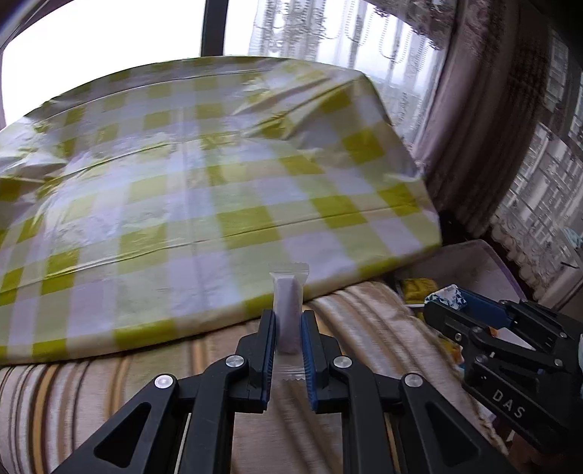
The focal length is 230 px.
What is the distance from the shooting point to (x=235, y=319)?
169mm

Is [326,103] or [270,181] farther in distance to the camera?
[326,103]

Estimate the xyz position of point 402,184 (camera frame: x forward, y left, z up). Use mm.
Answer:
(328, -170, 83)

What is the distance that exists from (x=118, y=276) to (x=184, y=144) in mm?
267

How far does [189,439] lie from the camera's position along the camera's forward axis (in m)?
0.04

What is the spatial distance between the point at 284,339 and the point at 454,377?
134 mm

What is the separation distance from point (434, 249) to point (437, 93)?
1.05m

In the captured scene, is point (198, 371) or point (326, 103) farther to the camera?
point (326, 103)

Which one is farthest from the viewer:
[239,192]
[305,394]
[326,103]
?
[326,103]

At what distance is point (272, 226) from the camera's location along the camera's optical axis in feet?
0.80

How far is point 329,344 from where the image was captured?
0.284 feet

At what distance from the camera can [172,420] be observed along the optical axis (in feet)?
0.15

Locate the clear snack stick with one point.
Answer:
(288, 308)

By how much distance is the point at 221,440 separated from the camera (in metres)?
0.04

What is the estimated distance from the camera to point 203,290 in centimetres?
17.8

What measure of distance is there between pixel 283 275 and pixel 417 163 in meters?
1.13

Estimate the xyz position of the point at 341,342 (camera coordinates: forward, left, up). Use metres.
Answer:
(0.142, -0.034, -0.070)

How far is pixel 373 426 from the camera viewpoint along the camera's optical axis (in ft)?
0.14
